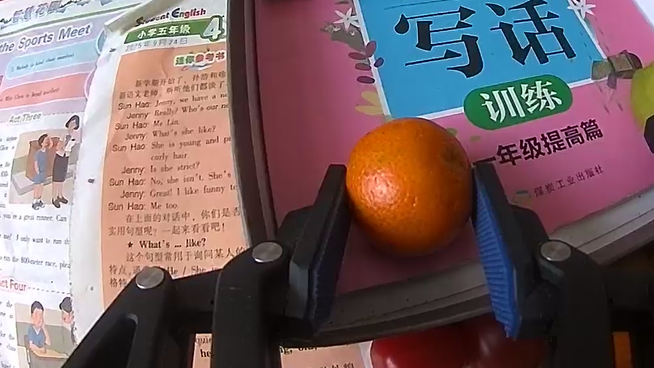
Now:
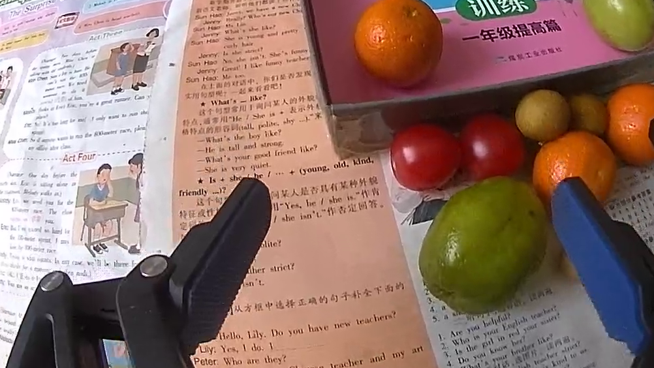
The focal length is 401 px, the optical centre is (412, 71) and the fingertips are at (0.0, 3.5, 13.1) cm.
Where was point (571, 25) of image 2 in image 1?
[615, 126]
